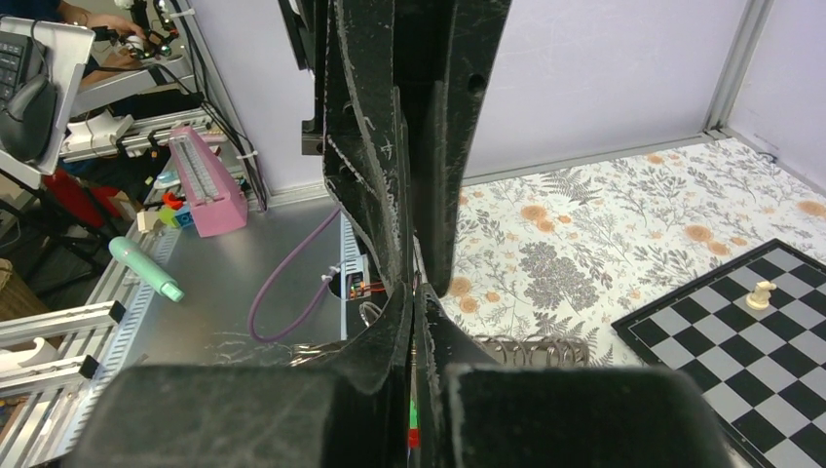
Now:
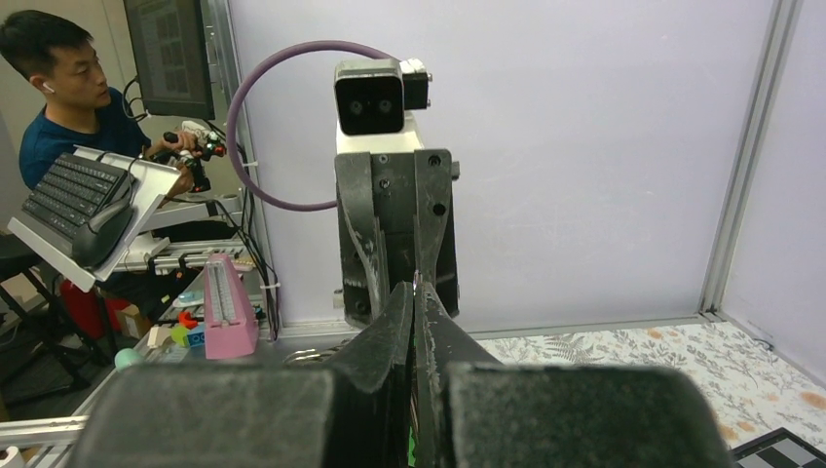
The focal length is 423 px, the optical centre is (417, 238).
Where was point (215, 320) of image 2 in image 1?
[198, 198]
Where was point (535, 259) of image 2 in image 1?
[529, 91]
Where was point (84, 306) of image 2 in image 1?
[75, 197]
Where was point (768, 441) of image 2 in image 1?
[759, 252]
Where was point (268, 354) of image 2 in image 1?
[261, 224]
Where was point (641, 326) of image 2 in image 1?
[641, 152]
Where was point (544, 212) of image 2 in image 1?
[538, 33]
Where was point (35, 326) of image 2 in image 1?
[34, 222]
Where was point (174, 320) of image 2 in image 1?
[160, 202]
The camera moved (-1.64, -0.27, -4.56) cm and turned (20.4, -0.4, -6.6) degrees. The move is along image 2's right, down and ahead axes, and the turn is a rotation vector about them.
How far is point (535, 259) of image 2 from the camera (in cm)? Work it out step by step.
Match in image 1: (529, 91)
Lens distortion: small
Without the rotation = (529, 91) rotated by (-20.4, 0.4, 6.6) degrees = (533, 260)
Shift in x = 533 − 535 = -2 px, too small to triangulate
Estimated depth ≈ 94.2 cm
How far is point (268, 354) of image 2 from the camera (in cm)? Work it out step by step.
Match in image 1: (261, 224)
Lens distortion: small
Without the rotation = (261, 224) rotated by (-20.4, 0.4, 6.6) degrees = (251, 360)
Shift in x = 251 − 268 = -17 px
Pixels from centre = 251 − 417 = -166 px
Depth = (focal length × move right − pixels from centre × move ahead) ÷ shift = (423 × (-1.64) − (-166) × (-4.56)) ÷ (-17) = (-693.72 − 756.96) ÷ (-17) = -1450.68 ÷ (-17) = 85.3 cm
